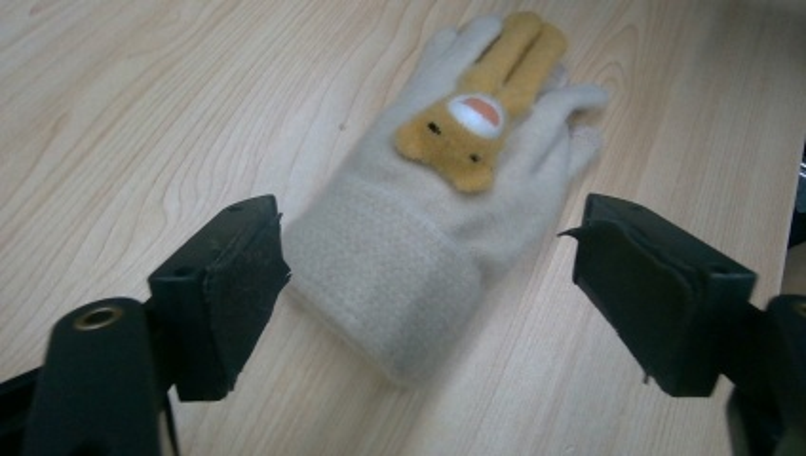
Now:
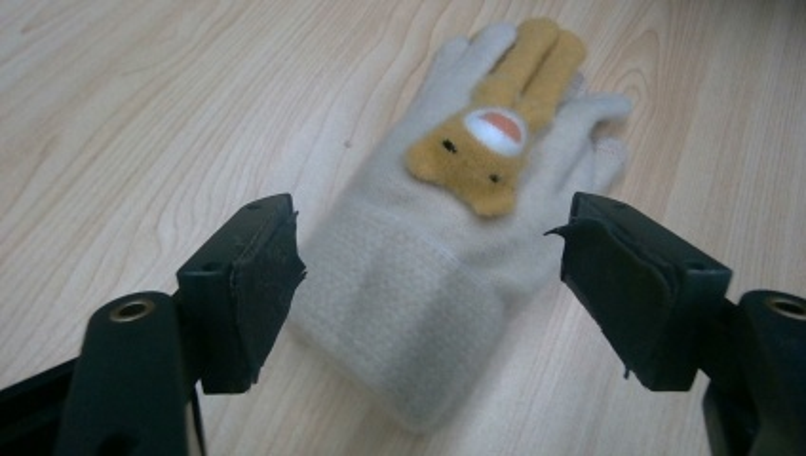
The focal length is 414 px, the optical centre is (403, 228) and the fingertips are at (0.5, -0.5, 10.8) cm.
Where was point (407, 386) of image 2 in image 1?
[392, 342]
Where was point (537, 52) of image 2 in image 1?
[520, 43]
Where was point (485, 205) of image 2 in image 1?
[465, 182]
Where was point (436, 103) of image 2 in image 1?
[424, 89]
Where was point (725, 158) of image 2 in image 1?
[693, 147]
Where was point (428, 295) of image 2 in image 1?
[412, 261]
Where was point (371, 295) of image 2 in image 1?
[361, 260]
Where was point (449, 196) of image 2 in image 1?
[433, 173]
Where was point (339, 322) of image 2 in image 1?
[332, 284]
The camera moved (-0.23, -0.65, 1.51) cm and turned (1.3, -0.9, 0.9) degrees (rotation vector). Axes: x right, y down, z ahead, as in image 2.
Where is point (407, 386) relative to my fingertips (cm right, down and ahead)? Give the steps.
Same point in image 1: (392, 342)
Lens distortion: small
With the camera's turn undone = (392, 342) rotated by (-1.3, 0.9, -0.9) degrees = (400, 352)
Parallax in y = 352 - 386 = -34 px
Pixels from centre = 352 - 228 = 124 px
Depth = (focal length · move down - pixels from centre · move ahead) / parallax = (414 · (-0.65) - 124 · 1.51) / (-34) = (-269.1 - 187.24) / (-34) = -456.34 / (-34) = 13.4 cm
Right of the camera = (x - centre x) · depth / focal length = (407 - 403) · 13.4 / 414 = 0.1 cm
Down from the camera = (y - centre y) · depth / focal length = (386 - 228) · 13.4 / 414 = 5.1 cm
Offset = (right, down, depth) - fingertips = (0.1, 5.1, 13.4) - (0.5, -0.5, 10.8) = (-0.4, 5.6, 2.6) cm
Is that point where the fingertips would close? no
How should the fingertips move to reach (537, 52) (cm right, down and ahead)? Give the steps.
Same point in image 1: (520, 43)
Lens distortion: small
With the camera's turn undone = (520, 43) rotated by (-1.3, 0.9, -0.9) degrees = (523, 52)
Parallax in x = 523 - 537 = -14 px
Pixels from centre = 523 - 403 = 120 px
Depth = (focal length · move right - pixels from centre · move ahead) / parallax = (414 · (-0.23) - 120 · 1.51) / (-14) = (-95.22 - 181.2) / (-14) = -276.42 / (-14) = 19.7 cm
Right of the camera = (x - centre x) · depth / focal length = (537 - 403) · 19.7 / 414 = 6.4 cm
Down from the camera = (y - centre y) · depth / focal length = (52 - 228) · 19.7 / 414 = -8.4 cm
Offset = (right, down, depth) - fingertips = (6.4, -8.4, 19.7) - (0.5, -0.5, 10.8) = (5.9, -7.9, 8.9) cm
Is that point where the fingertips would close? no
